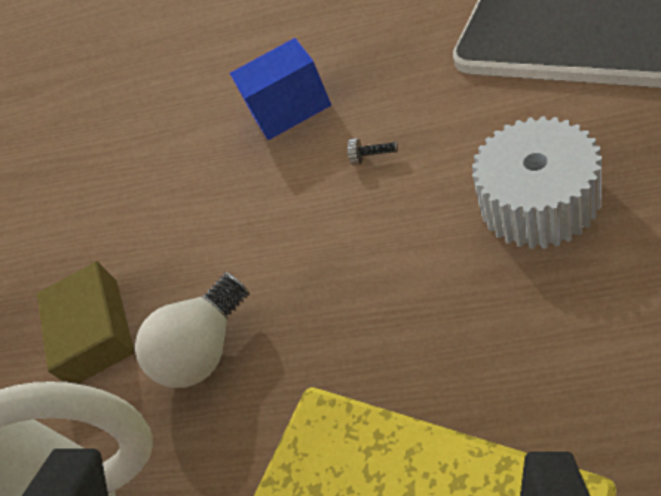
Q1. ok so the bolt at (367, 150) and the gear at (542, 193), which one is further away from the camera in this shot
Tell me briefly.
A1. The bolt is farther.

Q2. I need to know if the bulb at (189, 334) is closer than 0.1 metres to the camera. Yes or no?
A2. no

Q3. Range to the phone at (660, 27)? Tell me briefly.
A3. I'd estimate 0.292 metres.

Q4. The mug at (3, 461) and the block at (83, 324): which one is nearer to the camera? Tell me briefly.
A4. Closer: the mug

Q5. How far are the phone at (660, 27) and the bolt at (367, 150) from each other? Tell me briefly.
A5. It comes to 0.142 metres.

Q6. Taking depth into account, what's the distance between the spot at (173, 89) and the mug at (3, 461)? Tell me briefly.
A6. Roughly 0.245 metres.

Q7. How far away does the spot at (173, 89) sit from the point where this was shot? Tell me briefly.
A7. I'd estimate 0.393 metres.

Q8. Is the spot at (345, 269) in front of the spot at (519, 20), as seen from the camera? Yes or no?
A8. yes

